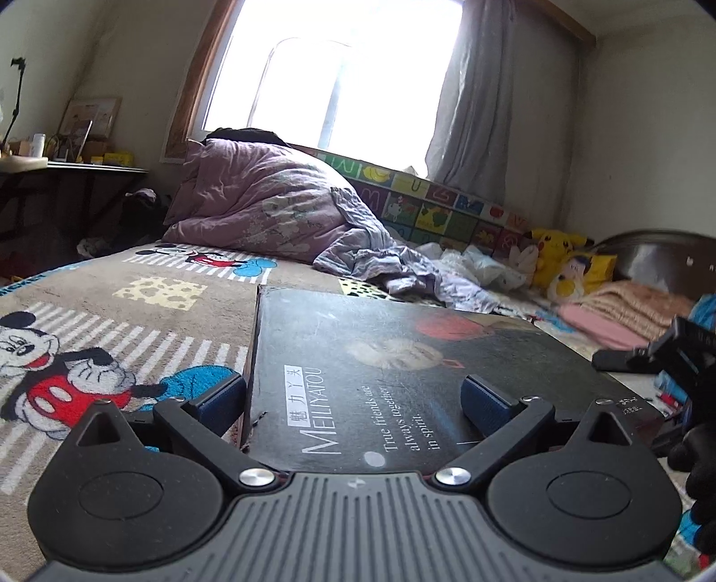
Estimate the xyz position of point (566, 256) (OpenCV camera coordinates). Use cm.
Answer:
(111.1, -21.7, 150.7)

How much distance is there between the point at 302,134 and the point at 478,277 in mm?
1060

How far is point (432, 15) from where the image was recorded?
1.35m

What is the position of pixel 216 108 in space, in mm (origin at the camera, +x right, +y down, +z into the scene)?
(-690, -944, 1375)

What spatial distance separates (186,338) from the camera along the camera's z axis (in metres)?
0.37

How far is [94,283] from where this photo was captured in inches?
17.41

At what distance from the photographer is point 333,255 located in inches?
38.51

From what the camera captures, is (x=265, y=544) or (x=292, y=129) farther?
(x=292, y=129)

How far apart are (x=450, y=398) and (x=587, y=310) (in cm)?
117.6

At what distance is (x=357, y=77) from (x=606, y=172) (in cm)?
150.0

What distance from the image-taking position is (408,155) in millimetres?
1562

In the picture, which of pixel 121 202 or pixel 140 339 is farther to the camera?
pixel 121 202

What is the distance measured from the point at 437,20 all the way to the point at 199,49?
129.6cm

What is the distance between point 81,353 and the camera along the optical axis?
10.19 inches

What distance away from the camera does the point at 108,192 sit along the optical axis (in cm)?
128.4

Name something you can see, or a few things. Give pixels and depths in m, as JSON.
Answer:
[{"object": "Mickey Mouse blanket", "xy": [90, 340], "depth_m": 0.288}]

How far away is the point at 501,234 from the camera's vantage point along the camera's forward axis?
1732 mm
